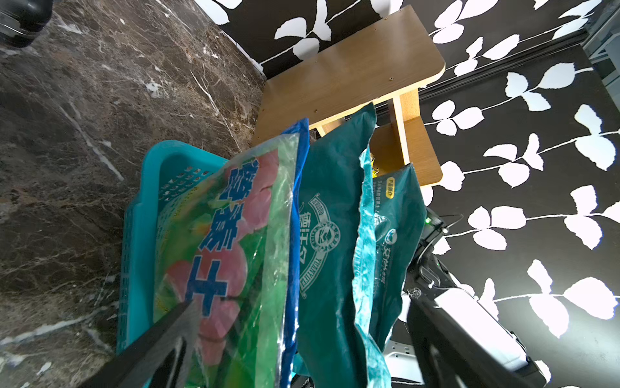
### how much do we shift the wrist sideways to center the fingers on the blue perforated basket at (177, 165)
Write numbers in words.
thirteen centimetres left

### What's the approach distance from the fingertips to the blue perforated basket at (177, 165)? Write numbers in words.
fourteen centimetres

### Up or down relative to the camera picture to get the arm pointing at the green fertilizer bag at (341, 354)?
down

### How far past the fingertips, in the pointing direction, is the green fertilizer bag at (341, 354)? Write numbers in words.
one centimetre

